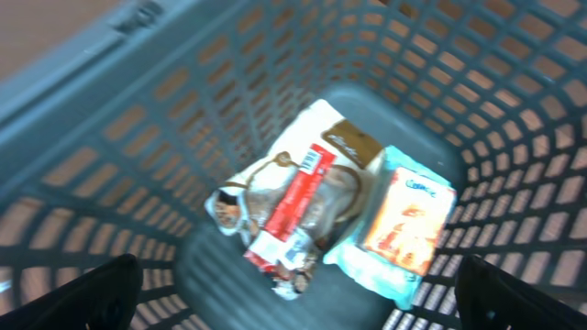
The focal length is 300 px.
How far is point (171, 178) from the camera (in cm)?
24.8
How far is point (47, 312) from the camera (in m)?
0.063
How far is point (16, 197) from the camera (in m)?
0.144
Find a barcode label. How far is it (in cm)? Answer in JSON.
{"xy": [313, 157], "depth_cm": 36.5}
